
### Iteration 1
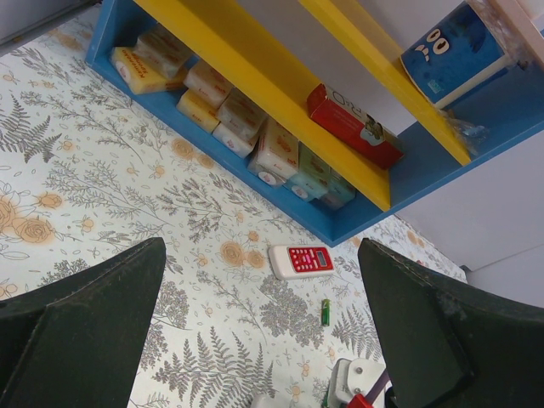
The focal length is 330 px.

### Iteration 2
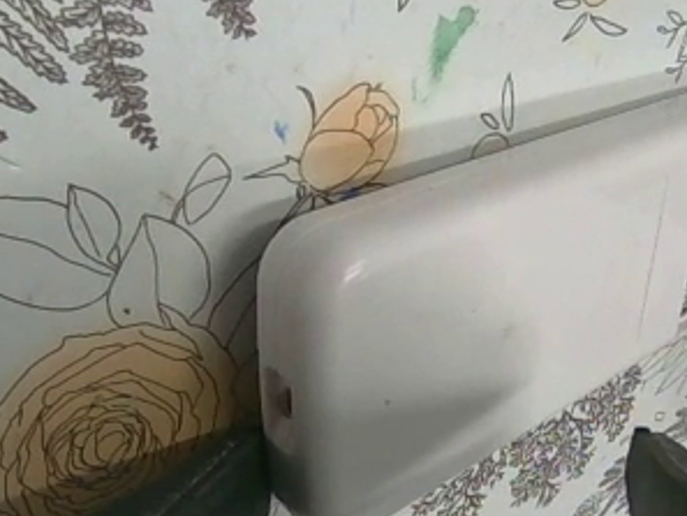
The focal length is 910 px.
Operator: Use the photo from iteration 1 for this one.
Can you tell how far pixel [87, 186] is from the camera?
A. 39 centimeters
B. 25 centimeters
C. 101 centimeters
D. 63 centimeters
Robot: A
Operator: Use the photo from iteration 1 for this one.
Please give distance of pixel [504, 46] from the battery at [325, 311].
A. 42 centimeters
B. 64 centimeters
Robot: A
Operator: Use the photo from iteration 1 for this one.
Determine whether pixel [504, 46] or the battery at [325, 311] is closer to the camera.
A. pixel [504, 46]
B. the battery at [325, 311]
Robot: A
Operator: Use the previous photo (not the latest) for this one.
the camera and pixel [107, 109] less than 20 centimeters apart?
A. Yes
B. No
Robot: B
